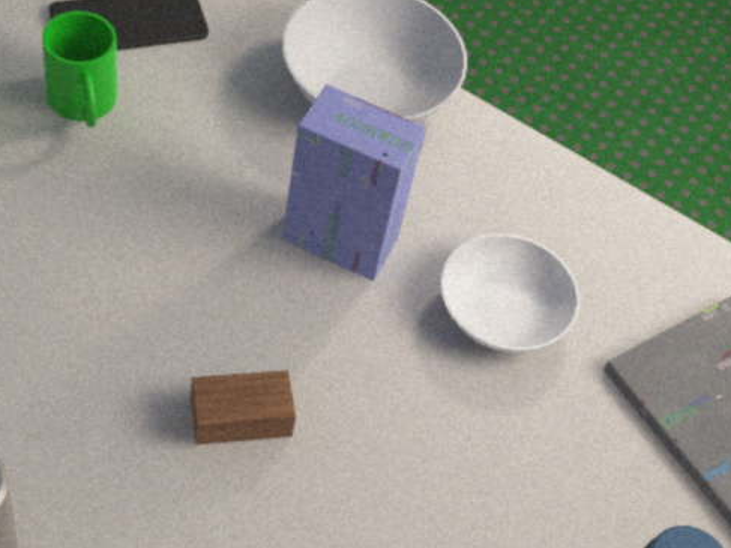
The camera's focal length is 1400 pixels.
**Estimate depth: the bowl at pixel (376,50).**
Maybe 1.5 meters.

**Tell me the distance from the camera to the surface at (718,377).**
1.3 meters.

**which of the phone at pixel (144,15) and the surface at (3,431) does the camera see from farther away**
I think the phone at pixel (144,15).

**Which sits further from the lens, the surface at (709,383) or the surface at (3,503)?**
I think the surface at (709,383).

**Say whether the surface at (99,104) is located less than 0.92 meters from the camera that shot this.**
No.

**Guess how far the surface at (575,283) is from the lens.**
1.3 meters from the camera.

